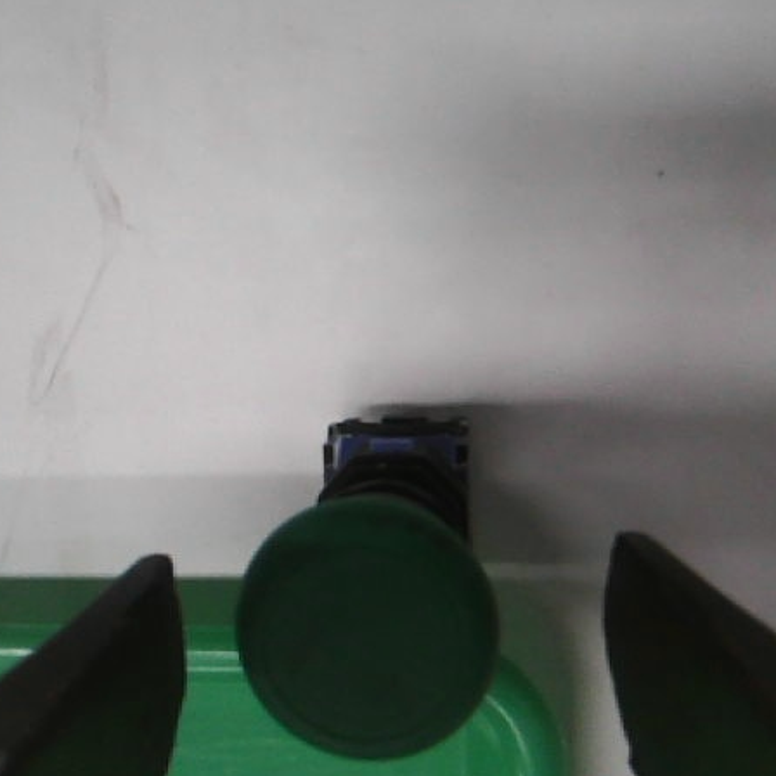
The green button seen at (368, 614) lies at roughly 122 mm from the camera.
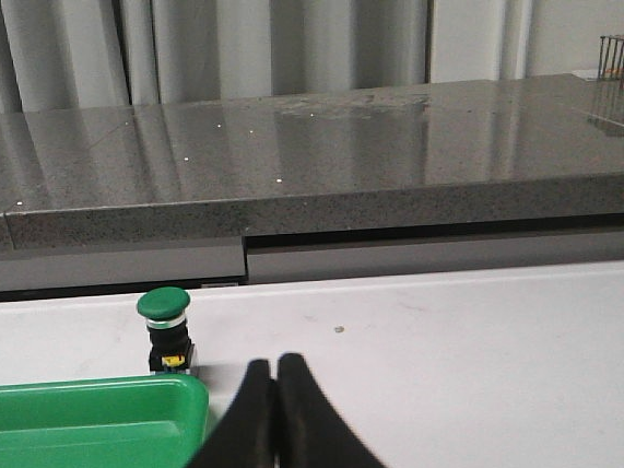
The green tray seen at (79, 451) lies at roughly 370 mm from the camera.
